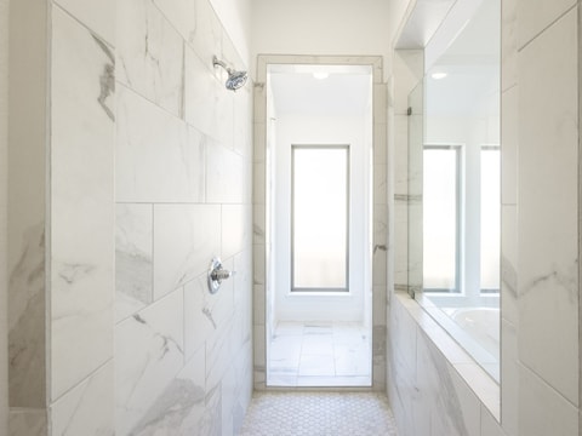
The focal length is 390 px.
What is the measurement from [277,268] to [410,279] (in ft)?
6.94

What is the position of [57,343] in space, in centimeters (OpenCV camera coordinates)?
(-33, 18, 59)

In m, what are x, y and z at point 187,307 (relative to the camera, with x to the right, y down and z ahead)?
(-0.32, 0.28, 1.25)

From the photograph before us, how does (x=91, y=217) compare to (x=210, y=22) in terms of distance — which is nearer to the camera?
(x=91, y=217)

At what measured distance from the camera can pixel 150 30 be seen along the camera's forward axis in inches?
38.9

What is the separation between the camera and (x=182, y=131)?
121cm

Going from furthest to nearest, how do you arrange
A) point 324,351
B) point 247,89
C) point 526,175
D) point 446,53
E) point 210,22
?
point 324,351 > point 247,89 > point 446,53 > point 210,22 > point 526,175

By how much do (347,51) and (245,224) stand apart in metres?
1.21

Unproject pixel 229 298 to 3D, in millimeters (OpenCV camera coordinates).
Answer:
(-274, 367, 1810)

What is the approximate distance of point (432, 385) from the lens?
51.3 inches

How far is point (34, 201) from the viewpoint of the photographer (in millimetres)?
561

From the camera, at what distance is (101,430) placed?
715 mm

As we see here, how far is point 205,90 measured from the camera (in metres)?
1.43

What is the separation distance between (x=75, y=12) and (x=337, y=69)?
76.7 inches

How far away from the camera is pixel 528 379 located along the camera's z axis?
64cm

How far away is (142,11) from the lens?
3.10ft

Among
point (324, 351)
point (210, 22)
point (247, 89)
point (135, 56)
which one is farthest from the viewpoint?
point (324, 351)

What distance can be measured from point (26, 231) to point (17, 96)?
18 cm

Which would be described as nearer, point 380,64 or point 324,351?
point 380,64

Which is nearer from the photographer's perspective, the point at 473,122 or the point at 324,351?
the point at 473,122

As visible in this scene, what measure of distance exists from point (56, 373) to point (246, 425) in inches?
70.2

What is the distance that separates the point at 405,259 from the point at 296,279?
2.26 m

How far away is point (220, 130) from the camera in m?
1.63
